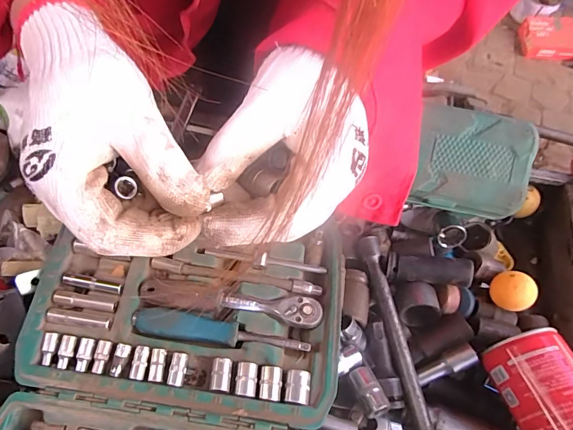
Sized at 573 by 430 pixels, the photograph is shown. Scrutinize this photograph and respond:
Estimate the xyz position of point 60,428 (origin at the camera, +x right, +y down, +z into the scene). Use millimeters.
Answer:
(-168, 158, 265)

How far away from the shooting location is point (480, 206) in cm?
41.5

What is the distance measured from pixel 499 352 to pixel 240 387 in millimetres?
228

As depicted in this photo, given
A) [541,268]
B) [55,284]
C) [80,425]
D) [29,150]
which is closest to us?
[29,150]

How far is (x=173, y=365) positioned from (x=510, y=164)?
36.7cm

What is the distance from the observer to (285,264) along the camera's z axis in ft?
1.174

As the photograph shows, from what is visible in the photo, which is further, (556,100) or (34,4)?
(556,100)

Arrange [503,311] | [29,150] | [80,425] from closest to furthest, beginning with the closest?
[29,150]
[80,425]
[503,311]

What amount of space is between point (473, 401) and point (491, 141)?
9.81 inches

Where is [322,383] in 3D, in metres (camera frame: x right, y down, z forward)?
(0.027, 0.134, 0.305)

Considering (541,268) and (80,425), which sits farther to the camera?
(541,268)

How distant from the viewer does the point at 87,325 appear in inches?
11.78

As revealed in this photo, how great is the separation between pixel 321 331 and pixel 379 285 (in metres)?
0.105

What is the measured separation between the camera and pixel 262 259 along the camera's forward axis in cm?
35.6

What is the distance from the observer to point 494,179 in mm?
416

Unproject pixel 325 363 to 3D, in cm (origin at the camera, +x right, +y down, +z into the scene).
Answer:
(3.1, 12.1, 31.4)

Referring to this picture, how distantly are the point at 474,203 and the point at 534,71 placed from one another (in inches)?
59.15

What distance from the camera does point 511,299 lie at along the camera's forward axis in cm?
39.8

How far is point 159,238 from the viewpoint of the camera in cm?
19.4

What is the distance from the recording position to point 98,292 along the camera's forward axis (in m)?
0.320

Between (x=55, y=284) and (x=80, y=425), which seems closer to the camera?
(x=80, y=425)

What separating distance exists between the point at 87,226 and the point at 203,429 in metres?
0.181

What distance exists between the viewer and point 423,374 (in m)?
0.373
